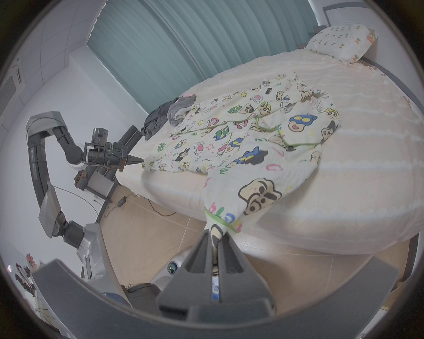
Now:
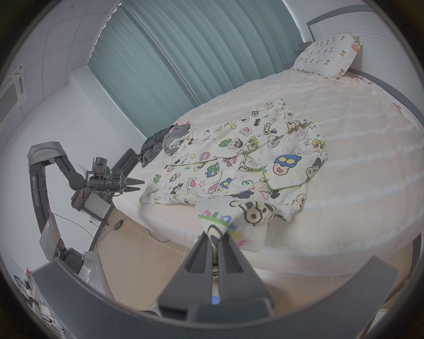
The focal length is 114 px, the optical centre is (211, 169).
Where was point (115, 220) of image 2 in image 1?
[118, 197]
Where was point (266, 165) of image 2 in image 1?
[280, 124]
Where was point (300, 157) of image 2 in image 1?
[316, 117]
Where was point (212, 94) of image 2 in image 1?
[220, 68]
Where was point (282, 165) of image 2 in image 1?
[298, 123]
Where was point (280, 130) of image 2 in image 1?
[293, 98]
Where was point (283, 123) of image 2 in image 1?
[296, 91]
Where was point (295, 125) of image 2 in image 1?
[309, 93]
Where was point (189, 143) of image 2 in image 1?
[196, 112]
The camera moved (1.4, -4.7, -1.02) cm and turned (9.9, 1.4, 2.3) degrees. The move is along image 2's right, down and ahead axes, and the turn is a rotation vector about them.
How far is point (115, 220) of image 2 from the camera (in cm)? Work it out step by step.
Same point in image 1: (118, 197)
Lens distortion: too large to triangulate
Depth ≈ 148.7 cm
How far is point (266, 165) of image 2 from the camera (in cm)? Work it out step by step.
Same point in image 1: (280, 124)
Lens distortion: too large to triangulate
Depth ≈ 21.1 cm
